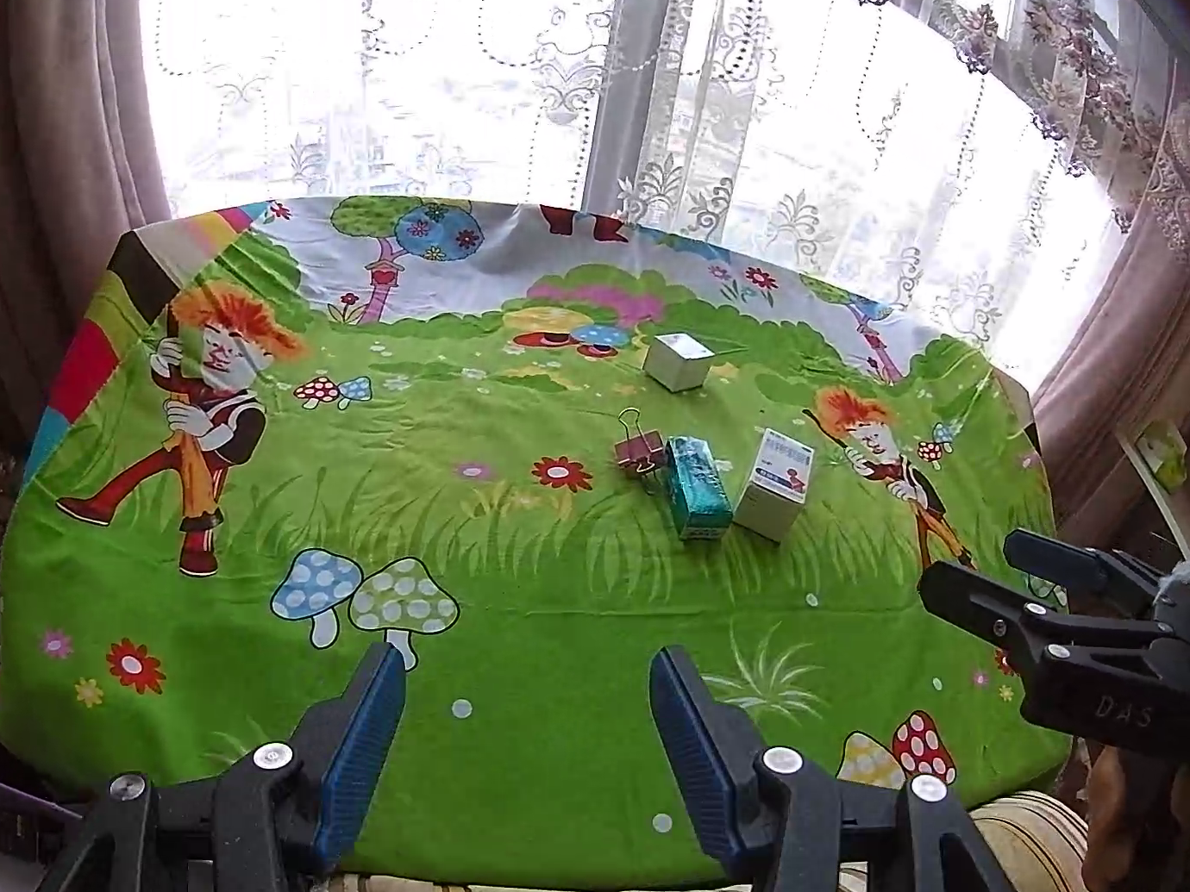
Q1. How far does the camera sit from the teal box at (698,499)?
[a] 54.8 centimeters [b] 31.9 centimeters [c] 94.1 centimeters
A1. [b]

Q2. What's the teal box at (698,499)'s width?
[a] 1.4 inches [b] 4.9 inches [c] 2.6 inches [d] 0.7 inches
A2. [a]

